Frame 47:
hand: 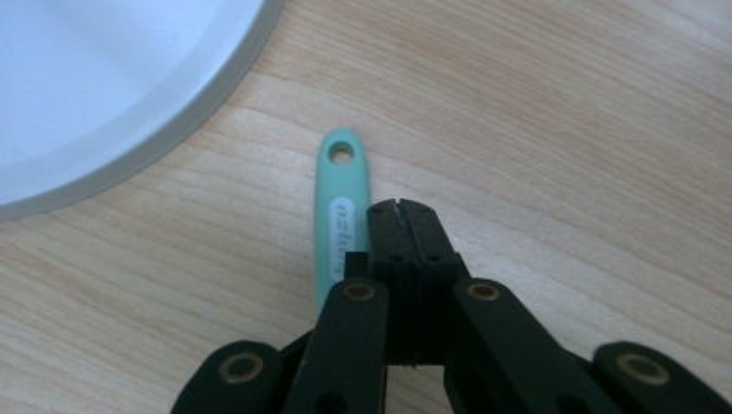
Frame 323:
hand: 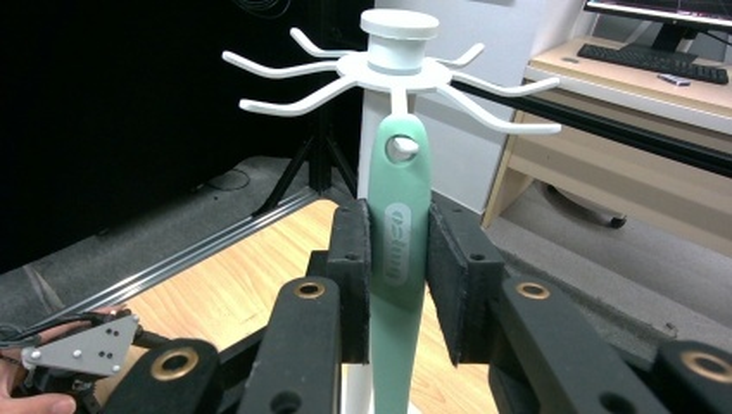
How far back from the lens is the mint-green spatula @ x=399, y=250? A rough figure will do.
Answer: 0.11m
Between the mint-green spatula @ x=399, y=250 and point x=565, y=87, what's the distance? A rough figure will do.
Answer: 1.30m
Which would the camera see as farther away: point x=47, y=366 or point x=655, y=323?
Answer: point x=655, y=323
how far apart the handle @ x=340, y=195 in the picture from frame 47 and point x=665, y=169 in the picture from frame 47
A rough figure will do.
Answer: 0.10m
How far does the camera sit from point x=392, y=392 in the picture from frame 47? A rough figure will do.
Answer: 0.11m
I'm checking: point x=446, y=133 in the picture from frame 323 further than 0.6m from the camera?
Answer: yep
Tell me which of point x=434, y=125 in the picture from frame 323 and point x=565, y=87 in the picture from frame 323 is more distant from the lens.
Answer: point x=434, y=125 in the picture from frame 323
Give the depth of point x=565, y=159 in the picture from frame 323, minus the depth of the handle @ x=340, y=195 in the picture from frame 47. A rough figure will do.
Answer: 1.21m
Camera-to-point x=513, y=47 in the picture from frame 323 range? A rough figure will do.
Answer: 1.23m
